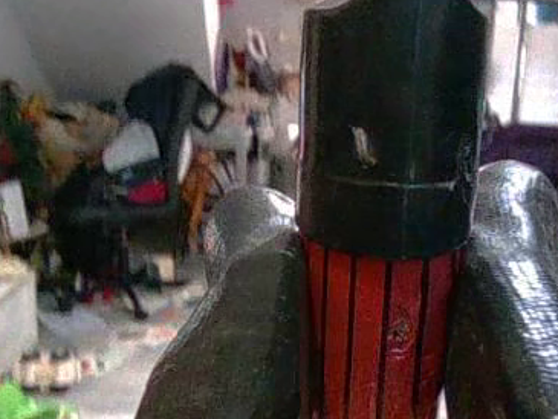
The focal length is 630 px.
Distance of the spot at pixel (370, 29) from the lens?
6.5 cm
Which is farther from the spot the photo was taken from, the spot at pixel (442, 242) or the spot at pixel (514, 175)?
the spot at pixel (514, 175)
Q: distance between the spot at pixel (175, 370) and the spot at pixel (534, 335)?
3.7 cm
